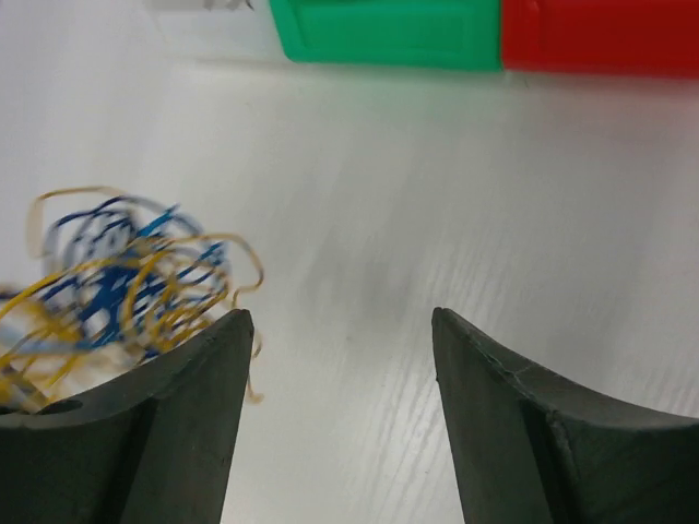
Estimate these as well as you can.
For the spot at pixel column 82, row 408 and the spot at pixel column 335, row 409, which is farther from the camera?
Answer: The spot at pixel column 335, row 409
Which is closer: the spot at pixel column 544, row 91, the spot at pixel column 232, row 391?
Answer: The spot at pixel column 232, row 391
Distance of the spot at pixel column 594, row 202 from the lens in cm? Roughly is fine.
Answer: Approximately 20 centimeters
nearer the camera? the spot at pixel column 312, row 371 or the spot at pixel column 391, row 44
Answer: The spot at pixel column 391, row 44
